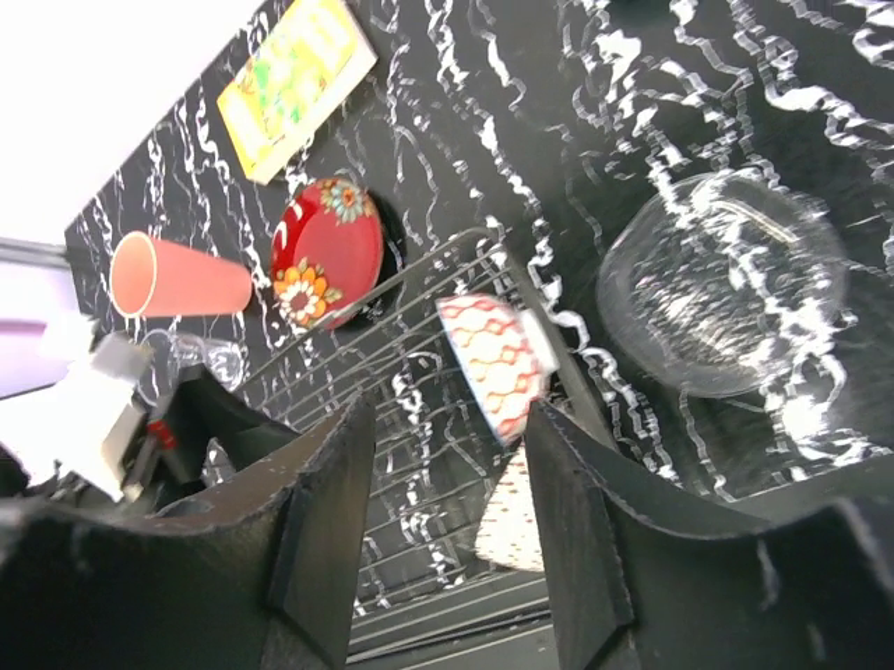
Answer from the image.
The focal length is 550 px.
Estimate how far the beige patterned bowl at x=500, y=345 sits to the left or right of the gripper tips. I need it in metres.
Just about 0.033 meters right.
How far forward until the jaws are level with the beige patterned bowl at x=500, y=345? I need it in metres.
The beige patterned bowl at x=500, y=345 is 0.142 meters ahead.
